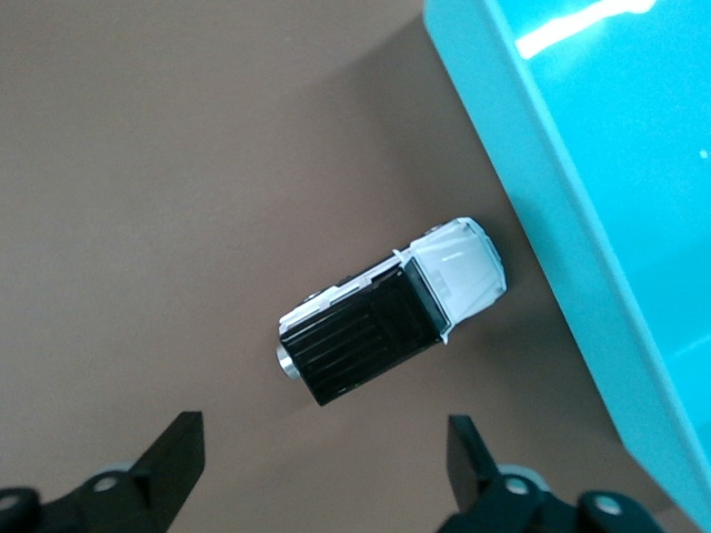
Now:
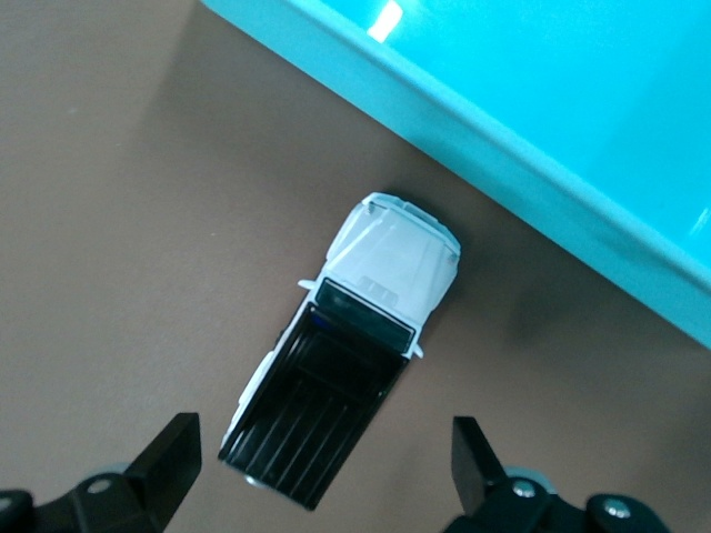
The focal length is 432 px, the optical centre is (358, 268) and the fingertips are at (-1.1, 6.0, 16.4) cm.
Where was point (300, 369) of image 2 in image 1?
[371, 307]
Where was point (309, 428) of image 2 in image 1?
[353, 349]
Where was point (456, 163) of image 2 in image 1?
[533, 229]
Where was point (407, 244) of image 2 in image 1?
[476, 264]
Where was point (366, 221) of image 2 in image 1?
[457, 234]
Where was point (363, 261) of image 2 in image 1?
[443, 260]
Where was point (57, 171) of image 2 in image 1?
[249, 73]
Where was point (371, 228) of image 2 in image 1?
[459, 241]
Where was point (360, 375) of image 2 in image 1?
[407, 332]
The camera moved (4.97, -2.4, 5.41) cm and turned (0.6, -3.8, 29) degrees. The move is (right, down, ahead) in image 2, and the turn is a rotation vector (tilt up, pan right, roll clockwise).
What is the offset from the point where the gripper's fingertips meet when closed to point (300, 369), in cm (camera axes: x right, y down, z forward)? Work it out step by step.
Same point in image 1: (371, 307)
Lens distortion: small
Corrected for the turn = (371, 307) rotated by (-0.6, 3.8, -29) degrees = (417, 293)
Parallax in x = 417 - 300 = 117 px
Pixels from centre = 417 - 358 = 59 px
Depth = (focal length * move right - pixels from centre * move ahead) / parallax = (432 * 4.97 - 59 * 5.41) / 117 = (2147.04 - 319.19) / 117 = 1827.85 / 117 = 15.6 cm
Right of the camera = (x - centre x) * depth / focal length = (300 - 358) * 15.6 / 432 = -2.1 cm
Down from the camera = (y - centre y) * depth / focal length = (369 - 268) * 15.6 / 432 = 3.6 cm
From the fingertips = (right, down, depth) - fingertips = (-2.1, 3.6, 15.6) - (-1.1, 6.0, 16.4) = (-1.0, -2.4, -0.8) cm
If I closed now, would that point be between the fingertips? no
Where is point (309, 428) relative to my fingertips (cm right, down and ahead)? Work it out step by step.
Same point in image 1: (353, 349)
Lens distortion: small
Corrected for the turn = (353, 349) rotated by (-0.6, 3.8, -29) degrees = (422, 339)
Parallax in x = 422 - 309 = 113 px
Pixels from centre = 422 - 358 = 64 px
Depth = (focal length * move right - pixels from centre * move ahead) / parallax = (432 * 4.97 - 64 * 5.41) / 113 = (2147.04 - 346.24) / 113 = 1800.8 / 113 = 15.9 cm
Right of the camera = (x - centre x) * depth / focal length = (309 - 358) * 15.9 / 432 = -1.8 cm
Down from the camera = (y - centre y) * depth / focal length = (428 - 268) * 15.9 / 432 = 5.9 cm
From the fingertips = (right, down, depth) - fingertips = (-1.8, 5.9, 15.9) - (-1.1, 6.0, 16.4) = (-0.7, -0.1, -0.5) cm
If I closed now, would that point be between the fingertips? yes
